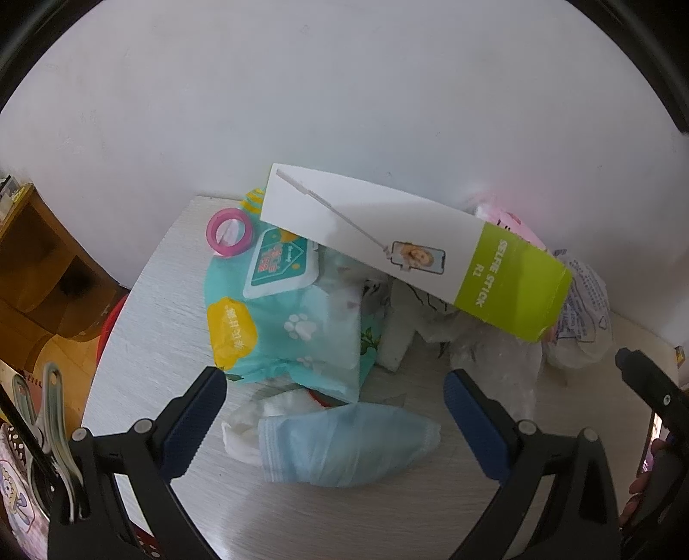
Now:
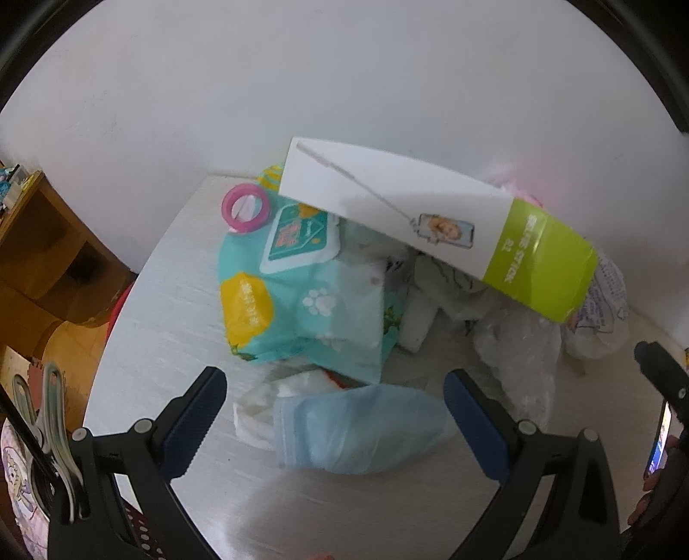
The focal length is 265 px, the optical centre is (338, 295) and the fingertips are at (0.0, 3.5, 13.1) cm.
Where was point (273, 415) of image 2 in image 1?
[259, 433]
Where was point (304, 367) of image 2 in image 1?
[288, 386]
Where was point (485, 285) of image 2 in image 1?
[457, 309]
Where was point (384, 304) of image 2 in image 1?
[361, 327]
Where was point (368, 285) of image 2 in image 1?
[345, 310]
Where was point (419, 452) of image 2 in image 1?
[399, 466]
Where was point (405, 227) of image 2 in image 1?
[378, 254]
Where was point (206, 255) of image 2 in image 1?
[193, 278]
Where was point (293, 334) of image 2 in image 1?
[276, 357]
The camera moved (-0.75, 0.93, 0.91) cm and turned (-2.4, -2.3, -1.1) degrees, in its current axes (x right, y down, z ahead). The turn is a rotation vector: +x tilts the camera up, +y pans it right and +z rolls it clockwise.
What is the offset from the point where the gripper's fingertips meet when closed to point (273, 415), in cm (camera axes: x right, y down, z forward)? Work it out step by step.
In image 1: (259, 433)
Lens distortion: too large to triangulate
Depth by eye ≈ 14.7 cm
Right of the camera ≈ -3.9 cm
Down from the camera ≈ 7.3 cm
From the fingertips = (right, down, depth) - fingertips = (-3.9, 7.3, 14.7) - (0.0, 3.5, 13.1) = (-3.9, 3.8, 1.6) cm
Between the fingers? no
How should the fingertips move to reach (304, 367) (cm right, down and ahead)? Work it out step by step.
In image 1: (288, 386)
Lens distortion: small
Corrected for the turn = (288, 386) rotated by (2.4, 2.3, 1.1) degrees = (298, 372)
Shift in x = 298 - 304 = -6 px, too small to triangulate
Depth by eye ≈ 19.8 cm
Right of the camera = (x - centre x) · depth / focal length = (304 - 338) · 19.8 / 265 = -2.5 cm
Down from the camera = (y - centre y) · depth / focal length = (367 - 295) · 19.8 / 265 = 5.4 cm
From the fingertips = (right, down, depth) - fingertips = (-2.5, 5.4, 19.8) - (0.0, 3.5, 13.1) = (-2.5, 1.9, 6.7) cm
Between the fingers? no
